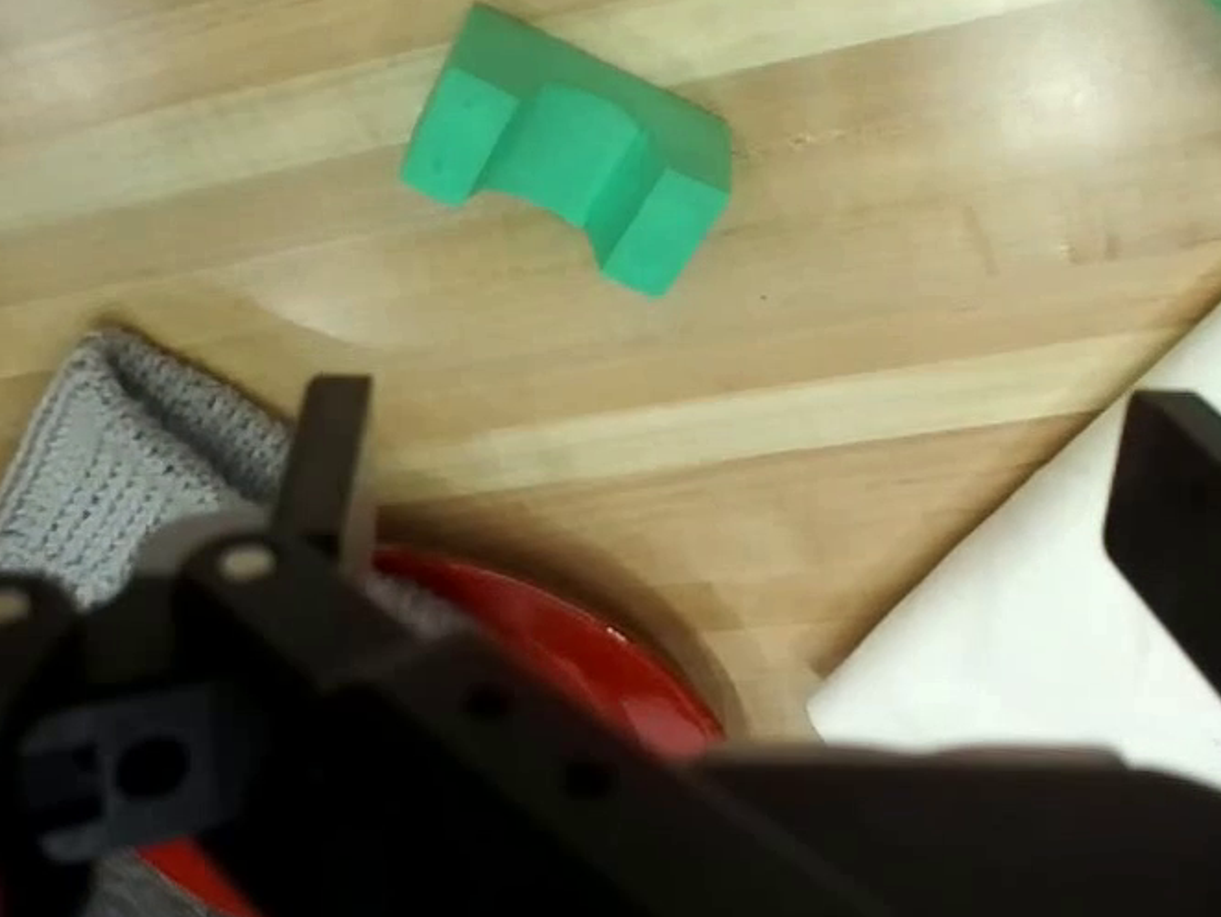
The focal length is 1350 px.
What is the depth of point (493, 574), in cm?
42.9
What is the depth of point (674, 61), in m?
0.349
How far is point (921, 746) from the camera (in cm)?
44.8
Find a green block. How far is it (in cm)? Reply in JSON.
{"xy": [545, 130], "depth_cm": 34.0}
